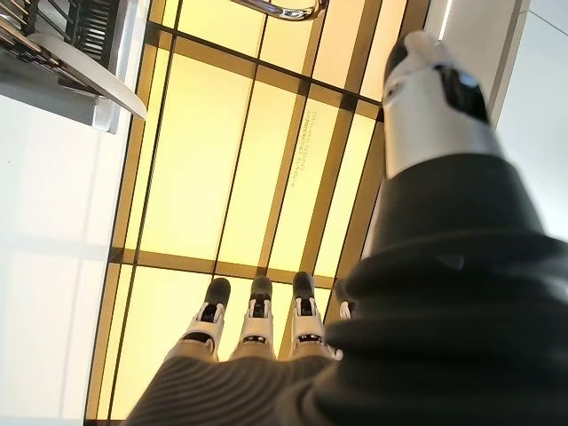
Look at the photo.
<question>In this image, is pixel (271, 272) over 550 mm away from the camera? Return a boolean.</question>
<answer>true</answer>
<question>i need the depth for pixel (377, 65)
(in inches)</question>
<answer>~33.2 in</answer>
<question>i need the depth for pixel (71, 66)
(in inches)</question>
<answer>~15.3 in</answer>
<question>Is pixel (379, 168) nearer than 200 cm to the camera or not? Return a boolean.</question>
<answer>true</answer>
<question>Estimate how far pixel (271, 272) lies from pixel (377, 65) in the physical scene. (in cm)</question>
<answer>~73.5 cm</answer>
